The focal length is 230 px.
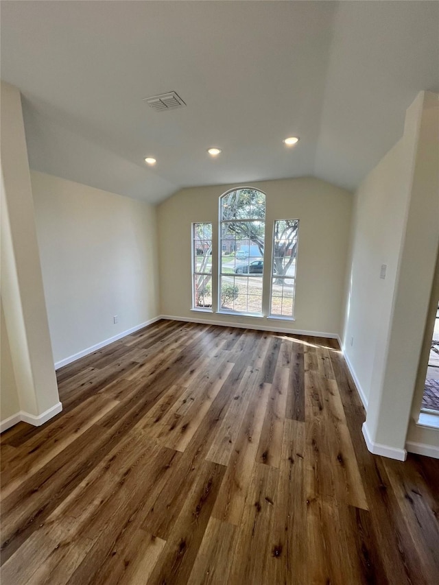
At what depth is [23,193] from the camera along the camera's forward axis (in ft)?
5.82

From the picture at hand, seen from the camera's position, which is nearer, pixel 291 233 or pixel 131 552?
pixel 131 552

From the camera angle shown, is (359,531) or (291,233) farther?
(291,233)

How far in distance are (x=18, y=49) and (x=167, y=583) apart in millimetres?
2957

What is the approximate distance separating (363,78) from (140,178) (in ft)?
9.84

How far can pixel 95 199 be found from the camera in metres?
3.38

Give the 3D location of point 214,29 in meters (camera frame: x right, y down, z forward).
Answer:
(-0.03, -1.43, 1.28)

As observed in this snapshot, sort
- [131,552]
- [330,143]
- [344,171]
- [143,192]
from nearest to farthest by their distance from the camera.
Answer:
[131,552] < [330,143] < [344,171] < [143,192]

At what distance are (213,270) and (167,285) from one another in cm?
112

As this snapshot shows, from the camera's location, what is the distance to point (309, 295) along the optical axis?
13.3 ft

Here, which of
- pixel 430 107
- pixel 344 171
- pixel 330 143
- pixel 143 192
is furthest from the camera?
pixel 143 192

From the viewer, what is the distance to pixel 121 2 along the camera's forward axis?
113 centimetres

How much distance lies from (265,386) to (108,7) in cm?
305

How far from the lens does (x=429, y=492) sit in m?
1.47

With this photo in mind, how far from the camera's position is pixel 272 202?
13.2 ft

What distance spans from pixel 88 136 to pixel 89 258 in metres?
1.55

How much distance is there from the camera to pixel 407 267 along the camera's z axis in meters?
1.52

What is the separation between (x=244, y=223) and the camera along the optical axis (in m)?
4.33

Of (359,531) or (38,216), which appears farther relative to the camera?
(38,216)

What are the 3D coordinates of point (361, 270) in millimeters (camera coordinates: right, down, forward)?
(1708, -265, 2818)

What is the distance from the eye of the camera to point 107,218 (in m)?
3.61

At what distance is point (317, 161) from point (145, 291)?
11.7ft

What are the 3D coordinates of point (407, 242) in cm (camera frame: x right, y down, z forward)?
(121, -32, 151)
